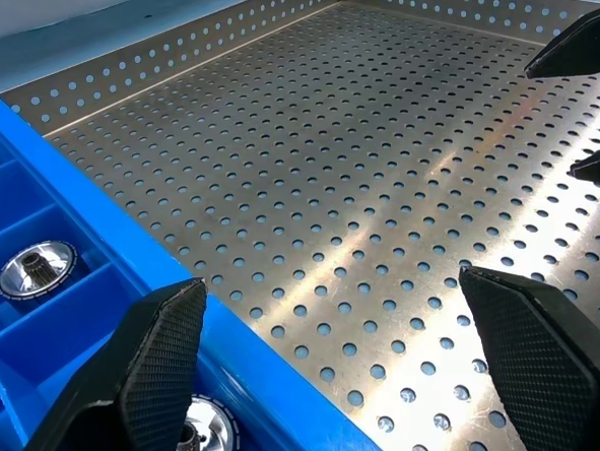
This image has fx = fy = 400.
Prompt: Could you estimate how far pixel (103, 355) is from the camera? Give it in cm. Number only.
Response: 6.7

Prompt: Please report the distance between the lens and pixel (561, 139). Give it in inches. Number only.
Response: 13.0

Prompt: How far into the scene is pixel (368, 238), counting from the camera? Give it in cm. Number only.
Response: 26.9

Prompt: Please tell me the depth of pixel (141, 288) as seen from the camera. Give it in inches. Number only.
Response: 5.7

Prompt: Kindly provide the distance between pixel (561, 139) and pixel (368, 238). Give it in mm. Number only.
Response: 199

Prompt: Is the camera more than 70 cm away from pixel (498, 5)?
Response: no

